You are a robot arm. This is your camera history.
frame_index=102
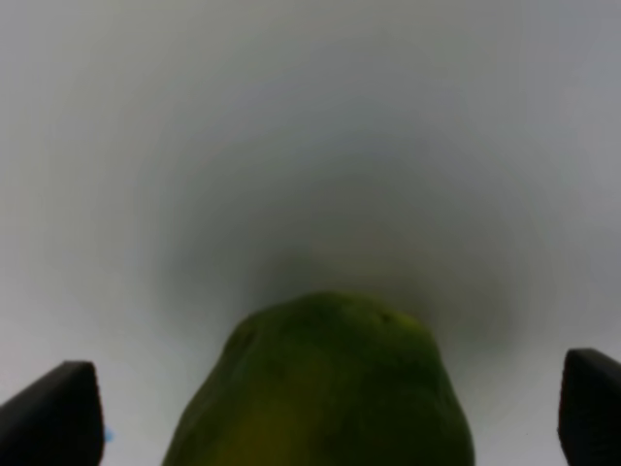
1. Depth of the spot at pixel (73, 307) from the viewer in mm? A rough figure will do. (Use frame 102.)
~157 mm.
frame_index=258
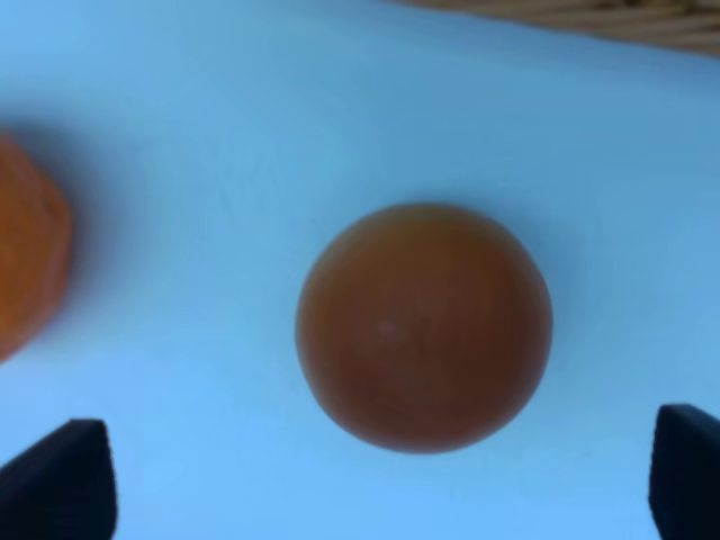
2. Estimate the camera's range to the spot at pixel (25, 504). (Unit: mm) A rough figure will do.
~90 mm.
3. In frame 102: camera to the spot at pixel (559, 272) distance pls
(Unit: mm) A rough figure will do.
~142 mm.
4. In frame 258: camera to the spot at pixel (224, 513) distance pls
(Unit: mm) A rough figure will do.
~214 mm.
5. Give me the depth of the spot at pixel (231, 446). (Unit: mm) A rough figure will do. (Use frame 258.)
~214 mm.
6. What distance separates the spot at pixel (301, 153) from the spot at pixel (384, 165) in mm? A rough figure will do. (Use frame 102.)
~20 mm.
